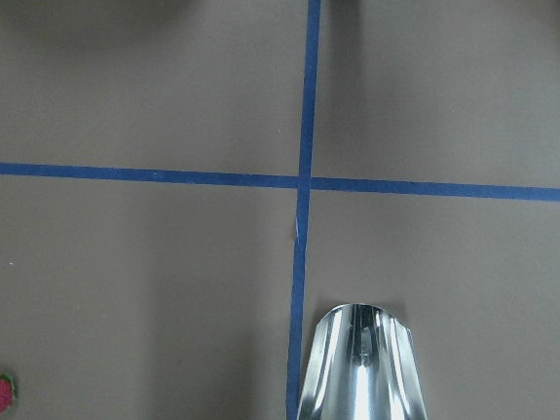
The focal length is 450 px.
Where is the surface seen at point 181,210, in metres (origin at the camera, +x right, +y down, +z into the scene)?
(-0.082, 0.000, 0.375)

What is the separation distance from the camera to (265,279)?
36.8 centimetres

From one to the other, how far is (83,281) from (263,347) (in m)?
0.16

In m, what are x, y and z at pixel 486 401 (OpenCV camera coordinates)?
(0.163, 0.152, 0.354)

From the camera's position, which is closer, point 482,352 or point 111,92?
point 482,352

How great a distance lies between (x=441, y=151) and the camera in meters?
0.36

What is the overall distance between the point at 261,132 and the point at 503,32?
0.21m

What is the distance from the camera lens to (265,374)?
36.6 cm

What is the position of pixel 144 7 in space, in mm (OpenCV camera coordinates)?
(-115, -172, 383)

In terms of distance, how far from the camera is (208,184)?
0.37 meters

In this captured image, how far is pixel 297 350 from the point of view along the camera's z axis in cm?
36.5

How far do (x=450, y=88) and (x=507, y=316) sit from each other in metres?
0.19

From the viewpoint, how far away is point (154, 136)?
1.241ft

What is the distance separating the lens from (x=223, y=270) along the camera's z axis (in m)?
0.37

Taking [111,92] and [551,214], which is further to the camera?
[111,92]

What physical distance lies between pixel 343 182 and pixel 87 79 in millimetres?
233

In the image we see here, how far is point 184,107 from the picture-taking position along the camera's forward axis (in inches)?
14.86

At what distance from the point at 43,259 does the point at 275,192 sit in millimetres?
203

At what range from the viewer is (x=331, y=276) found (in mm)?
365
